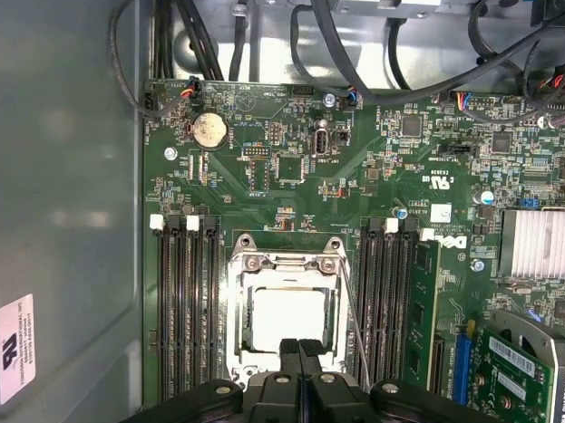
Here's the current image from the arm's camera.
Please report the distance between the lens and the surface at (x=527, y=396). [inches] A rough figure will do. Answer: Roughly 7 inches from the viewpoint.
Based on this photo, what's the distance between the cpu seen at (x=284, y=317) and the motherboard seen at (x=262, y=188)? [inches] A rough figure will do. Answer: It comes to 3 inches.
What's the camera depth reading for the motherboard seen at (x=262, y=188)? [inches] A rough figure will do. Answer: Around 9 inches.
